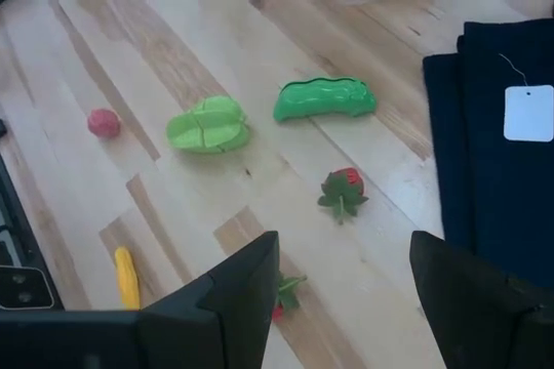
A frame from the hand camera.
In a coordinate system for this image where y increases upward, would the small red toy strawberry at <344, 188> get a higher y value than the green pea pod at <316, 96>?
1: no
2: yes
1
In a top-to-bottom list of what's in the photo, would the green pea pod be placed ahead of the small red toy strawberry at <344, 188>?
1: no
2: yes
2
